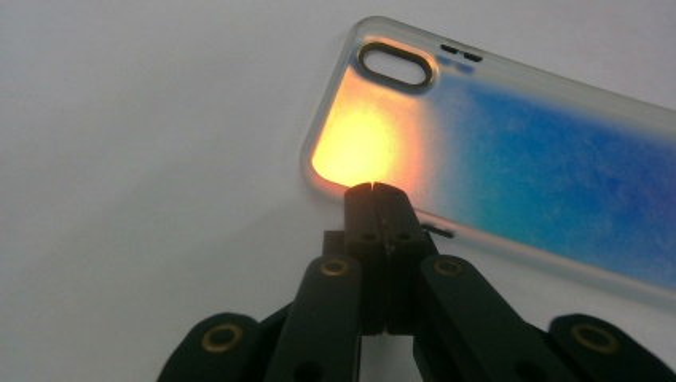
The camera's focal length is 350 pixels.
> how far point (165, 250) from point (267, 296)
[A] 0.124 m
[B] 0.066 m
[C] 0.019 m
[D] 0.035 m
D
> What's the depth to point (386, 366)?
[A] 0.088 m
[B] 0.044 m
A
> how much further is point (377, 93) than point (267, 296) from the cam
0.028 m
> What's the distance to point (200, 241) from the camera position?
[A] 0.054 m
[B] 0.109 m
B
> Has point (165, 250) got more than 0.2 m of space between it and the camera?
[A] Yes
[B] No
B
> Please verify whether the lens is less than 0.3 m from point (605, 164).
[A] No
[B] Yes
B
